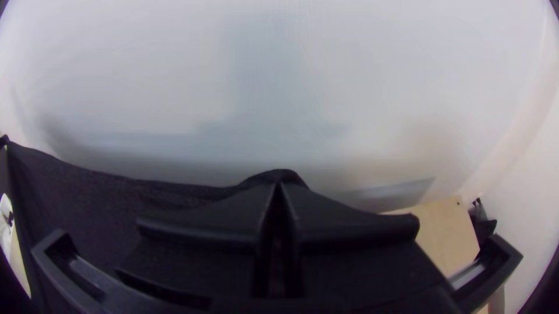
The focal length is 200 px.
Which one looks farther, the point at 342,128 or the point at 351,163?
the point at 351,163

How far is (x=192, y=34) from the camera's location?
148 mm

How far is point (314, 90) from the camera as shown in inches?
7.83

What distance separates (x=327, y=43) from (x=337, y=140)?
0.129 m

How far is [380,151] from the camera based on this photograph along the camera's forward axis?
0.276m

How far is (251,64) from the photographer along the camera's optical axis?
17.5 cm

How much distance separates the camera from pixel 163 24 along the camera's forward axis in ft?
0.447

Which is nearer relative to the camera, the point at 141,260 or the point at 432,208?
the point at 141,260

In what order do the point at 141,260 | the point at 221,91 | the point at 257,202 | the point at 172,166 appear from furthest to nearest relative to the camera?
the point at 172,166, the point at 221,91, the point at 257,202, the point at 141,260

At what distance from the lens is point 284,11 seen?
0.143 meters

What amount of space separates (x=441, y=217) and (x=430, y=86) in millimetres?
228

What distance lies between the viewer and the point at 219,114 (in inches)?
8.32

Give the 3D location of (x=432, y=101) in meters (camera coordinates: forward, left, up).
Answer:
(0.215, -0.211, 0.044)

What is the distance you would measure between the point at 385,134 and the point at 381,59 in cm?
11.6

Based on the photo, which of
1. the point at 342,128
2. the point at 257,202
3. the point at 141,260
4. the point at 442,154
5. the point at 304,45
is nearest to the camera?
the point at 141,260

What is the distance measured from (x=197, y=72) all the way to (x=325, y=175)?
0.234 meters

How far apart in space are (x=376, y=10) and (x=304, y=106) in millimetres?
125

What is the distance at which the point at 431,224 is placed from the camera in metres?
0.234

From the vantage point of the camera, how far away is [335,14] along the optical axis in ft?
0.476

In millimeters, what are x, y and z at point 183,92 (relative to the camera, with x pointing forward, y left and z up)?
(187, 100, 43)

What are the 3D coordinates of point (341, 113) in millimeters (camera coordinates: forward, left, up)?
(221, -70, 23)

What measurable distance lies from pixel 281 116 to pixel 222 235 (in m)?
0.187

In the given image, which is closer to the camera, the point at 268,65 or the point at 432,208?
the point at 268,65
